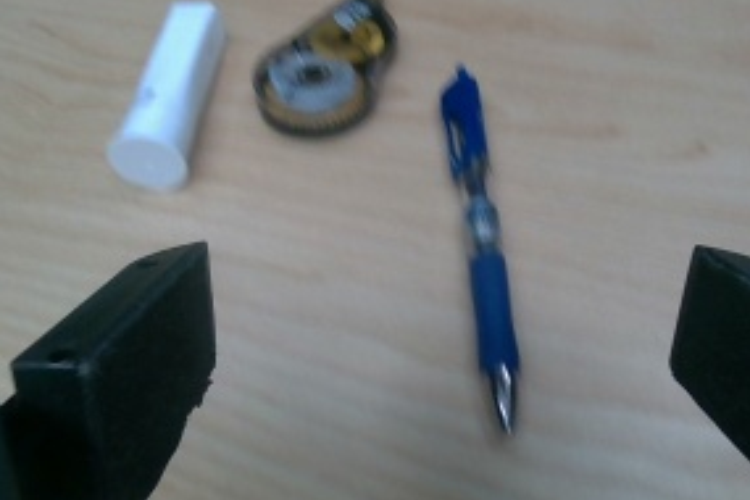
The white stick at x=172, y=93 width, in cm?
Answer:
around 2.4 cm
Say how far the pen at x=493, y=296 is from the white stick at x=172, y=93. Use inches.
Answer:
around 5.3 in
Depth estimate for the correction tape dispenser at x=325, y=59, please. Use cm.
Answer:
around 22.8 cm
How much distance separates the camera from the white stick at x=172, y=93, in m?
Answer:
around 0.207 m
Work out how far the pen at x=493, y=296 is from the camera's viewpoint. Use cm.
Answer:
around 17.0 cm
